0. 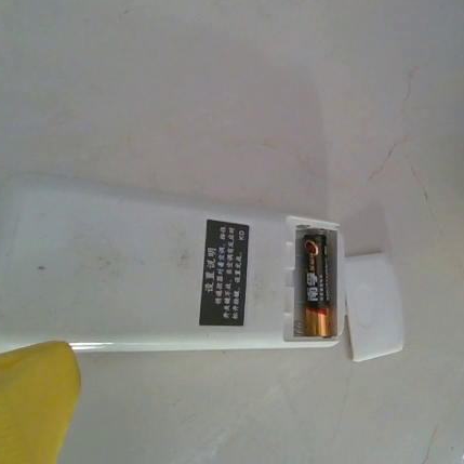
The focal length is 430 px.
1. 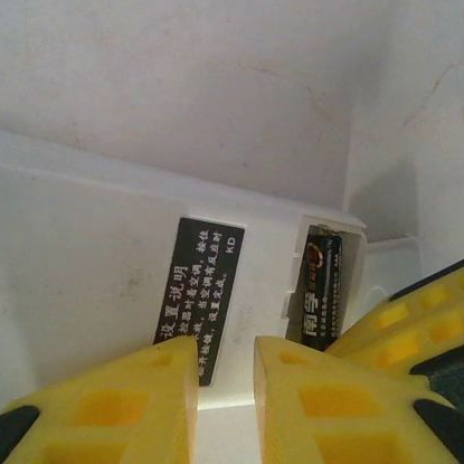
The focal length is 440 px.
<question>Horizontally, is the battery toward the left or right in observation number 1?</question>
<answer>right</answer>
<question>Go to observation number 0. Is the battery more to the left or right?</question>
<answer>right</answer>
